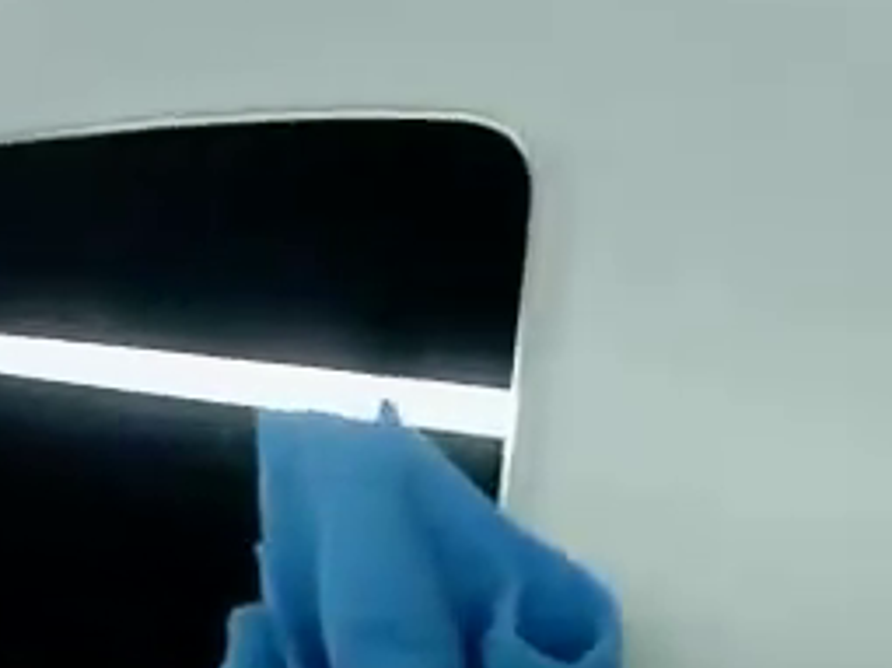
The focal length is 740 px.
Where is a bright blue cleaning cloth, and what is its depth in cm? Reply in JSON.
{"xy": [425, 627], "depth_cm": 10.8}
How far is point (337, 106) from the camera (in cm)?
16.6
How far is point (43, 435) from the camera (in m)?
0.160
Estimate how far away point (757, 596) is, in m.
0.127
